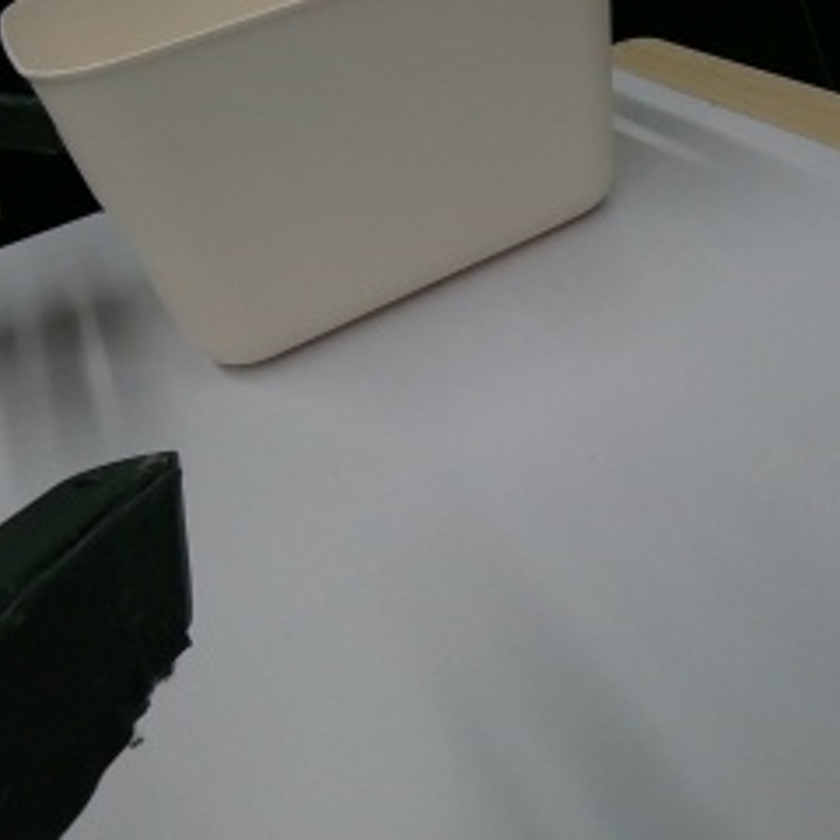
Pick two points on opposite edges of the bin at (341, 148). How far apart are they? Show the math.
True span ≈ 24.9 cm
Edge pixels: (89, 183), (610, 183)
Span in pixels = 610 - 89 = 521 px
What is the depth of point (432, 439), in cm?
31.2
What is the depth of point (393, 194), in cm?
34.4
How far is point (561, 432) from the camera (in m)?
0.301
